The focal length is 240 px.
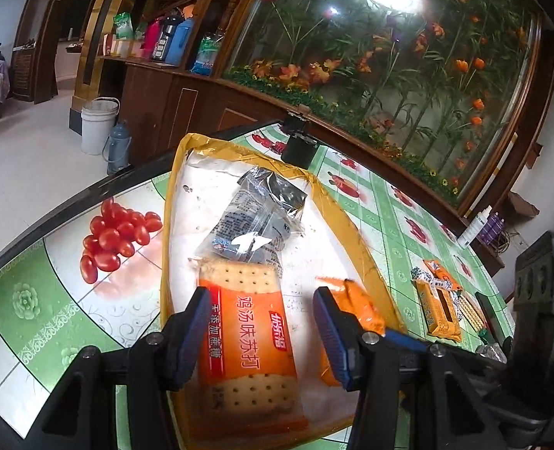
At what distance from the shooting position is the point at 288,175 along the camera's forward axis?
0.34 metres

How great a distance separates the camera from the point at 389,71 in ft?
3.41

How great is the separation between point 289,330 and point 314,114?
4.370 feet

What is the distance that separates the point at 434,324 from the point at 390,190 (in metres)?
0.49

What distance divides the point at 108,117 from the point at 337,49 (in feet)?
5.07

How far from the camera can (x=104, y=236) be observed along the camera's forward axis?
0.14 metres

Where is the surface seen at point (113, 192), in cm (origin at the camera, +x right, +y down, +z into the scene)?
(-14.1, -2.9, 17.0)

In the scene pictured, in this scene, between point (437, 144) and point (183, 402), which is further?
point (437, 144)

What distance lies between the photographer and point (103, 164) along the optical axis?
1295 millimetres

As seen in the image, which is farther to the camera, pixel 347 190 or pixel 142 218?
pixel 347 190

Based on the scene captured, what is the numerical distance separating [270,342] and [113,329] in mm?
99

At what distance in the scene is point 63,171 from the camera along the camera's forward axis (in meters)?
1.08

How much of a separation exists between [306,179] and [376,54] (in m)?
1.23

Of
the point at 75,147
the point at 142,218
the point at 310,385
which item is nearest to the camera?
the point at 310,385

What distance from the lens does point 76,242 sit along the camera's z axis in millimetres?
118

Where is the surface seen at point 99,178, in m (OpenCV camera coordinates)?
(-1.131, -0.308, 1.190)

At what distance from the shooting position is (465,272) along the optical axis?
46.9cm

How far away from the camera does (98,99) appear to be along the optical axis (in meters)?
1.28

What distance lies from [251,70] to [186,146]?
129.6cm

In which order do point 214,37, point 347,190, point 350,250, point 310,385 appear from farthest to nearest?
point 214,37 → point 347,190 → point 350,250 → point 310,385

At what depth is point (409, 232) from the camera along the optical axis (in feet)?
1.52

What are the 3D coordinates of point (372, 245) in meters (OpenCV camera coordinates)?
(0.144, 0.030, 0.338)

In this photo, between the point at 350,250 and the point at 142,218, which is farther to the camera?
the point at 350,250
